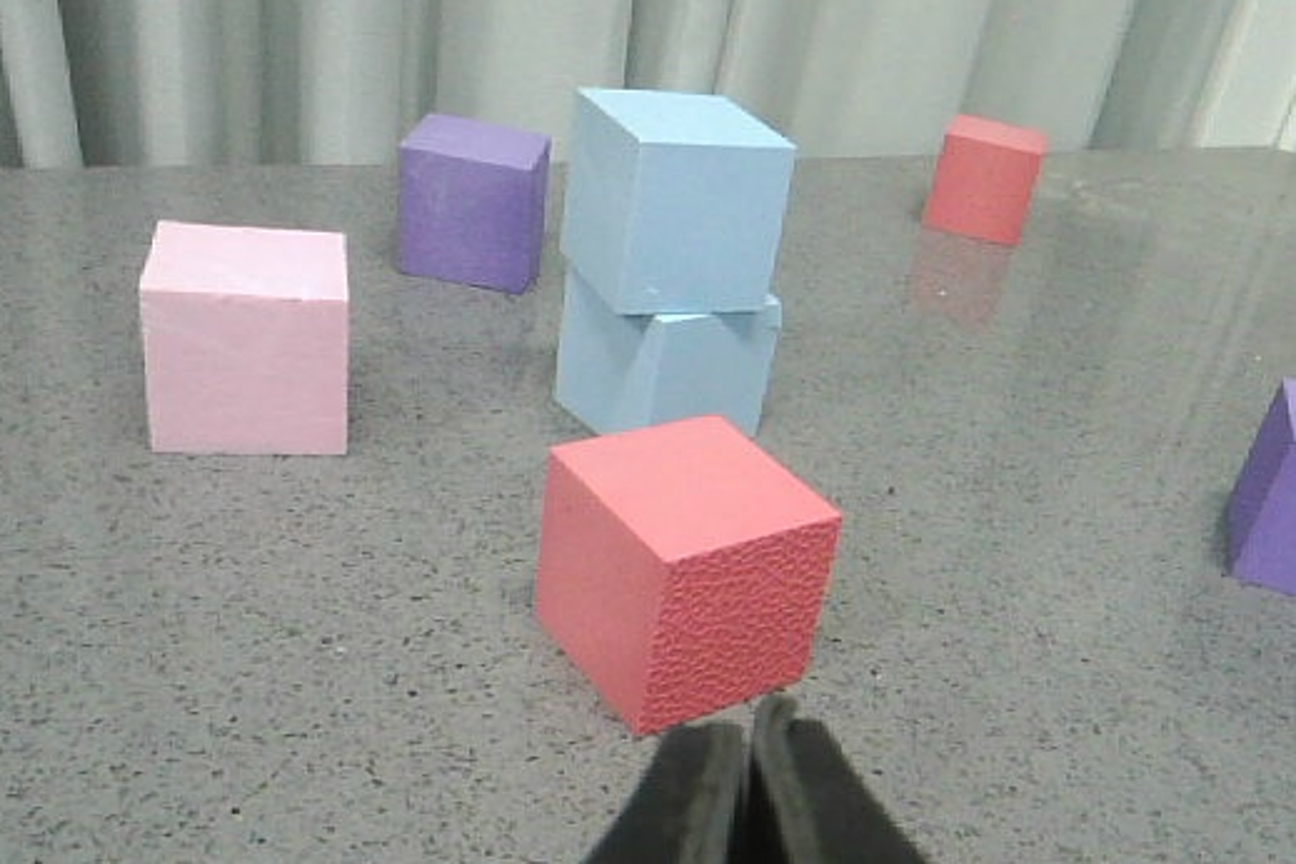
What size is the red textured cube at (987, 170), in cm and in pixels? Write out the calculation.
Physical span ≈ 7.0 cm
Edges: (969, 235), (1001, 122)
Span in the image = √((1001 - 969)² + (235 - 122)²) = 117 px
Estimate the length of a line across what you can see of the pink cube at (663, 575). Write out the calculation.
Physical span ≈ 9.1 cm
Edges: (537, 601), (834, 542)
Span in the image = √((834 - 537)² + (601 - 542)²) = 303 px
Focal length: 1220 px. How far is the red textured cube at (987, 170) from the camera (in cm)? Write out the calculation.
Depth = focal length × physical span / span in the image = 1220 × 7.0 / 117 = 73.0 cm
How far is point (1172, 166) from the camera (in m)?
1.02
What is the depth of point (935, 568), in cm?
43.8
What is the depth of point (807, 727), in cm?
11.7
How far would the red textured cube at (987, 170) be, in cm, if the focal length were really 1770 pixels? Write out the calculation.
Depth = focal length × physical span / span in the image = 1770 × 7.0 / 117 = 105.9 cm
